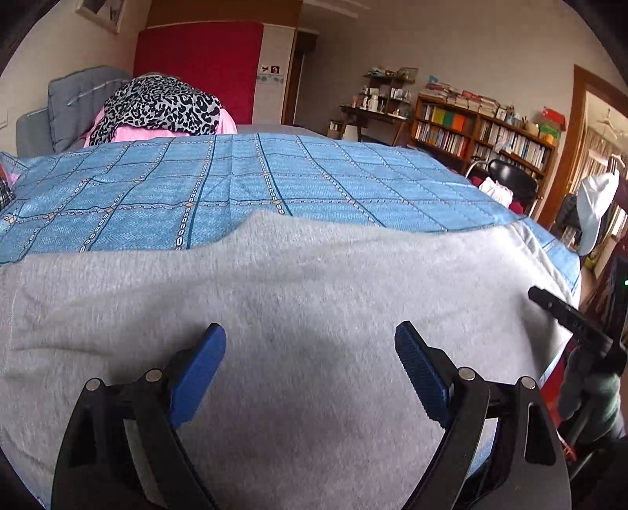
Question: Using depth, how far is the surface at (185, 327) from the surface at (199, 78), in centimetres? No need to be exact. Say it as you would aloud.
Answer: three hundred sixty-six centimetres

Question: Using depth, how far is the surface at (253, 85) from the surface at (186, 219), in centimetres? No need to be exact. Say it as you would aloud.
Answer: three hundred fifty-five centimetres

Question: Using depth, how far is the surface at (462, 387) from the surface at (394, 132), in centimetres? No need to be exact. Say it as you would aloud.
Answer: three hundred twenty-eight centimetres

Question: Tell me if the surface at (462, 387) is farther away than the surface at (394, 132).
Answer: no

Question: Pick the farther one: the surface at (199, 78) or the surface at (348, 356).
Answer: the surface at (199, 78)

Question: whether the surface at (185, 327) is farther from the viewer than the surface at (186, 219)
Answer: no

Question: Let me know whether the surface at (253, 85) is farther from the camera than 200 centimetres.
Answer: yes

